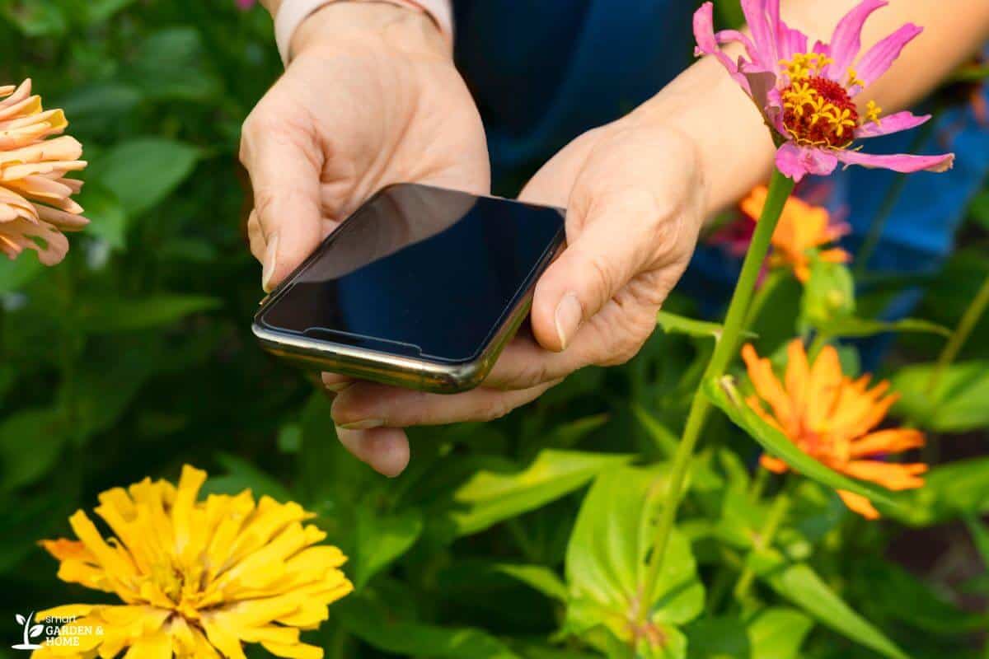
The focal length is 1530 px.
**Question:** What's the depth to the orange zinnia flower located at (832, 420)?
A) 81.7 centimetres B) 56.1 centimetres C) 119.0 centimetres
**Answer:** B) 56.1 centimetres

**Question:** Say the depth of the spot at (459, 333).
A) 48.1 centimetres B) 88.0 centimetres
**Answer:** A) 48.1 centimetres

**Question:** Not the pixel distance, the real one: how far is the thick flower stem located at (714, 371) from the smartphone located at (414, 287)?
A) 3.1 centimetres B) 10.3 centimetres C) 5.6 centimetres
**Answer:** B) 10.3 centimetres

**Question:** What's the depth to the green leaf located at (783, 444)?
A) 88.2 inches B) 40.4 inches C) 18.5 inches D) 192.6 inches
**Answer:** C) 18.5 inches

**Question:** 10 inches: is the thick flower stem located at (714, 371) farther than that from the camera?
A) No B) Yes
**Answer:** B) Yes

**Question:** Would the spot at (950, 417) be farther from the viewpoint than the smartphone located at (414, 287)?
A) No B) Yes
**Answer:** B) Yes

